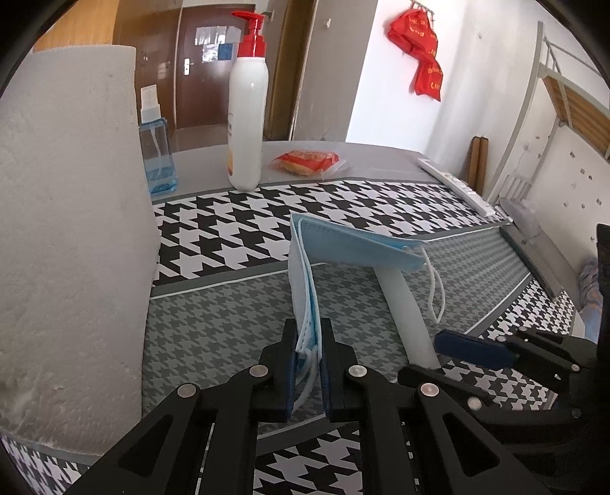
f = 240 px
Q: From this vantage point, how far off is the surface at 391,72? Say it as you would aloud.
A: Thirty-six inches.
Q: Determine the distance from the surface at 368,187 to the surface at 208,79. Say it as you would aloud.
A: One hundred forty inches.
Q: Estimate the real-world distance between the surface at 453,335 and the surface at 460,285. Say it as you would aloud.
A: Four inches.
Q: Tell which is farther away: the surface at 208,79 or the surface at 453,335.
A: The surface at 208,79.
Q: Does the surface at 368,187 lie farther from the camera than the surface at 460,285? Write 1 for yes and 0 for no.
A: 1
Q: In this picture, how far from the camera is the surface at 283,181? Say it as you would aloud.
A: Eleven inches.
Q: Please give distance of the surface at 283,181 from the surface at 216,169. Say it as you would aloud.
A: Four inches.
